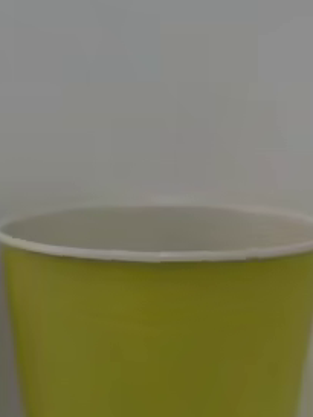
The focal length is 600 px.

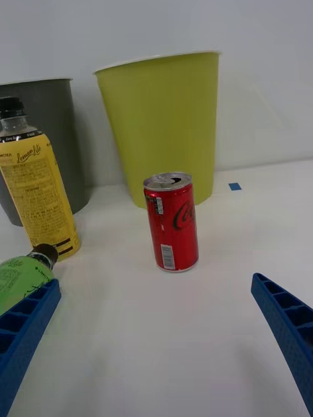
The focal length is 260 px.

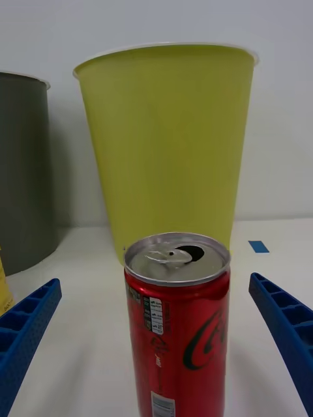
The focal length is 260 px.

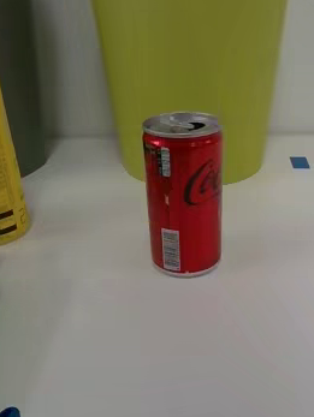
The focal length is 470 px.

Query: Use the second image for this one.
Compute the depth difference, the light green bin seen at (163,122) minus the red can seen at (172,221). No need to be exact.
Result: The range offset of the light green bin seen at (163,122) beyond the red can seen at (172,221) is 0.11 m.
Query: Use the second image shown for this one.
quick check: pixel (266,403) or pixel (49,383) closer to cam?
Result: Between pixel (266,403) and pixel (49,383), the lens is nearest to pixel (266,403).
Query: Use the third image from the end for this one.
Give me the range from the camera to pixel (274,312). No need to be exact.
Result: As far as I can tell, pixel (274,312) is 0.12 m from the camera.
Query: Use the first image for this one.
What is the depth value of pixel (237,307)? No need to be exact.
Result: Pixel (237,307) sits 0.29 m from the camera.
